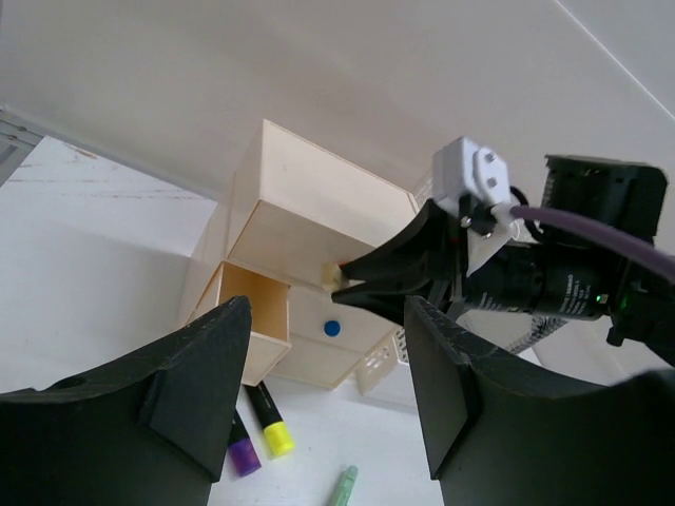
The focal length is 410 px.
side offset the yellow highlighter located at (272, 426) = left: 3 inches
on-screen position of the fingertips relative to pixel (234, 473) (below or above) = above
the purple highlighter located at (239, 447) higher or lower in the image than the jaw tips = lower
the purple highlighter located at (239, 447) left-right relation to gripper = left
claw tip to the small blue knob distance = 13 inches
